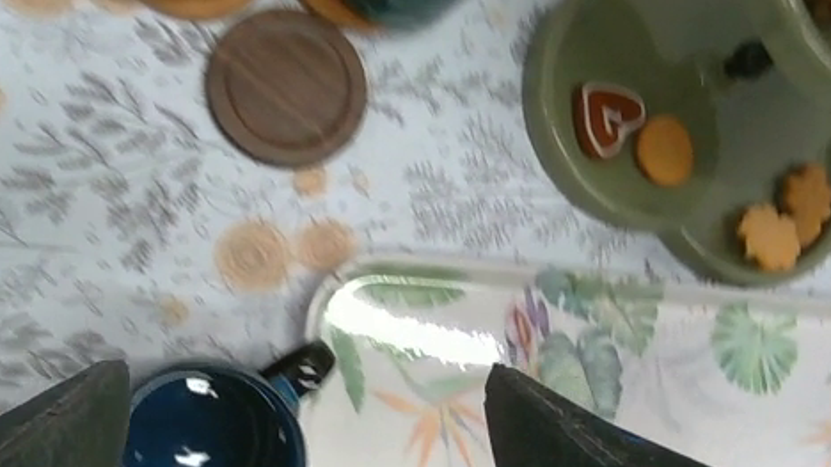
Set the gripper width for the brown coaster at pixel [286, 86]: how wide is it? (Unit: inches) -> Probably around 3.4 inches.
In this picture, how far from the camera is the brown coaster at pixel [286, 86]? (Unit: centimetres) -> The brown coaster at pixel [286, 86] sits about 38.2 centimetres away.
